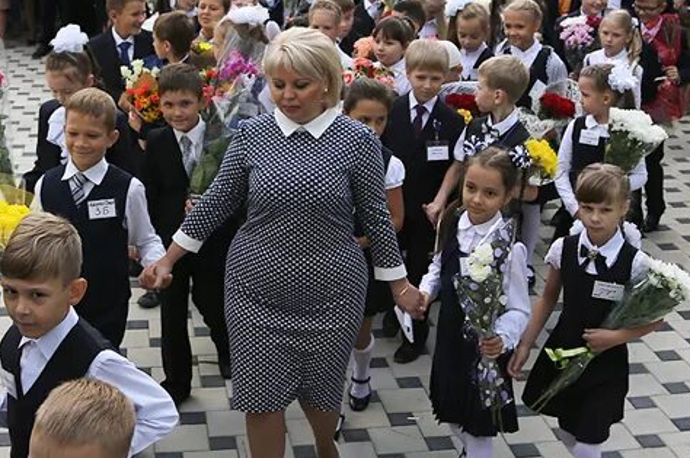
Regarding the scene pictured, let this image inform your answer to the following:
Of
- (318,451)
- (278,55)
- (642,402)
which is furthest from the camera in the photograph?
(642,402)

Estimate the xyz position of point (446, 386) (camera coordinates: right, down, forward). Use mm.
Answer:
(385, 592, 4320)

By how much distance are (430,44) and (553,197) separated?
5.46 ft

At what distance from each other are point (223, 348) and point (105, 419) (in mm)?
3141

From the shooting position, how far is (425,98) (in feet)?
18.3

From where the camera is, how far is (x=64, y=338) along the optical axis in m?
3.22

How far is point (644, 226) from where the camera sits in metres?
7.61

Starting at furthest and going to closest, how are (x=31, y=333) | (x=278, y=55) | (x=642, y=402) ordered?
(x=642, y=402), (x=278, y=55), (x=31, y=333)

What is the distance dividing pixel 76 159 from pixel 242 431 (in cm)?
155

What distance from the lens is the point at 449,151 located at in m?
5.67

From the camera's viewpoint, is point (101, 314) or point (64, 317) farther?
point (101, 314)

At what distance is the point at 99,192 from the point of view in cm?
442

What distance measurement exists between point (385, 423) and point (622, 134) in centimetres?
174

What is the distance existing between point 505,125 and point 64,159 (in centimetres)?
207

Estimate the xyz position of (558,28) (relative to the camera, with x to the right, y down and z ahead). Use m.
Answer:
(1.54, -1.45, 8.00)

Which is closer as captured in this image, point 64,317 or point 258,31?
point 64,317

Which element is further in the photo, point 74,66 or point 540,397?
point 74,66

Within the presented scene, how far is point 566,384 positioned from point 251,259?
1.25 m

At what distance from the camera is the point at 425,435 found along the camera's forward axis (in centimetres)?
521

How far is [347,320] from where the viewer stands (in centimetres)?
415

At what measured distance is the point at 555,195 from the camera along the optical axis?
6720mm

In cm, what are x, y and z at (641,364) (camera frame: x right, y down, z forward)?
(155, 70, 594)

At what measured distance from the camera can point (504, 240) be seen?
4.14 metres
